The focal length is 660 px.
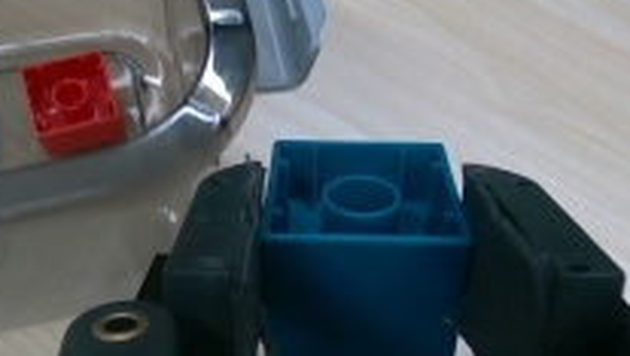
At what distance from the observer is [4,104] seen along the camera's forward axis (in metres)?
0.28

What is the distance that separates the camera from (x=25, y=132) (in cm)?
27.2

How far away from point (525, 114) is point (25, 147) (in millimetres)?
213

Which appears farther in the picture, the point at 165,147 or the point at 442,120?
the point at 442,120

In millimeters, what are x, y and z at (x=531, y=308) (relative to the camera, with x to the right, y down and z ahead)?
(24, 15, 74)

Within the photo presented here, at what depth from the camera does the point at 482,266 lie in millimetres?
87

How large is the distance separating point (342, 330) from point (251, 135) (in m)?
0.19

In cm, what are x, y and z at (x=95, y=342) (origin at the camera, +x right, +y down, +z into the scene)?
(-2.2, 1.7, 6.6)

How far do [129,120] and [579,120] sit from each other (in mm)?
196

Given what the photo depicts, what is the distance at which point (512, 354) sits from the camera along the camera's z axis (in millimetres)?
79

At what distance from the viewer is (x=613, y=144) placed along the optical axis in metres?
0.29

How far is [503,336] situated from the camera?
81 millimetres

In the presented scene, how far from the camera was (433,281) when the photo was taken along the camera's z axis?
0.297 feet

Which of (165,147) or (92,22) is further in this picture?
(92,22)

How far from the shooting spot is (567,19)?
320mm

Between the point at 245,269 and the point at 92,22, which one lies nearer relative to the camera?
the point at 245,269

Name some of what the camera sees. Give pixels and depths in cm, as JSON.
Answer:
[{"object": "red block", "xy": [74, 104], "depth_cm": 26.3}]

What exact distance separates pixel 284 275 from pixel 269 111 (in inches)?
7.84
